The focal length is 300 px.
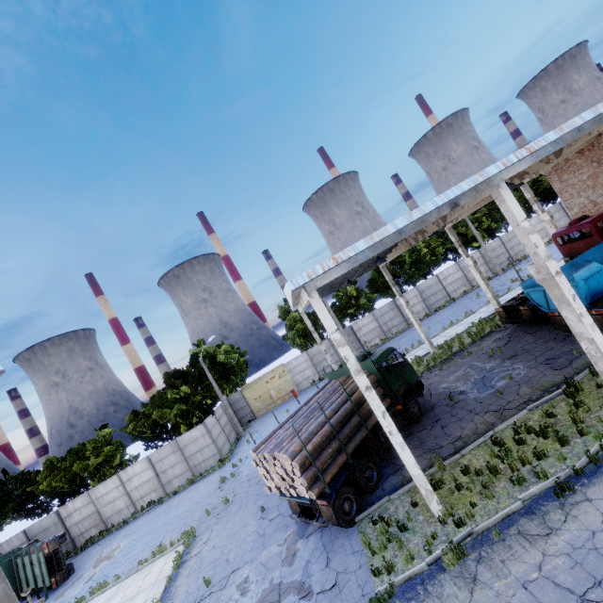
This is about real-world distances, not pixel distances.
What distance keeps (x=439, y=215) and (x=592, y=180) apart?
62.0ft

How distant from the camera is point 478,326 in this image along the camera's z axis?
2244 centimetres

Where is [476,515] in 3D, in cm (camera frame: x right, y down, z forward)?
(486, 597, 839)

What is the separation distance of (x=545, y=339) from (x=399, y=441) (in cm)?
1179

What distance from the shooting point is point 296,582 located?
962cm

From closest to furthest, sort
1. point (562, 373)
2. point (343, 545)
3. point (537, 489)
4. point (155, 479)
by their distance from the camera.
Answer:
point (537, 489) → point (343, 545) → point (562, 373) → point (155, 479)

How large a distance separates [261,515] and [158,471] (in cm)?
1615

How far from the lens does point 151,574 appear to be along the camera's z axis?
590 inches

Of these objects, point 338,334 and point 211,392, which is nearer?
point 338,334

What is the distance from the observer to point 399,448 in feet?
29.4

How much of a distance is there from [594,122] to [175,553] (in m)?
24.2

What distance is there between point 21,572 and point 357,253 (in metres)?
32.1

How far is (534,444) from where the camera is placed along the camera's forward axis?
9.60 metres

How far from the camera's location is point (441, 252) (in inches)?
1609

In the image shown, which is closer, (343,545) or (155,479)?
(343,545)

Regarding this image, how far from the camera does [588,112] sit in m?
9.23

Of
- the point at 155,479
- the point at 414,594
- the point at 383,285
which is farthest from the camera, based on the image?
the point at 383,285

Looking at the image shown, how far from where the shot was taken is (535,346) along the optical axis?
15359 mm

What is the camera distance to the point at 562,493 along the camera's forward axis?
7.53m

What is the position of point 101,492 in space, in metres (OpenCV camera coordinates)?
(-16.91, 16.12, 25.47)

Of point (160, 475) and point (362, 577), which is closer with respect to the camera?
point (362, 577)

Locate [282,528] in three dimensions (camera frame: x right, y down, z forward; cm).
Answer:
(-81, 954, 1270)

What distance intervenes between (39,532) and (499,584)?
34575 mm
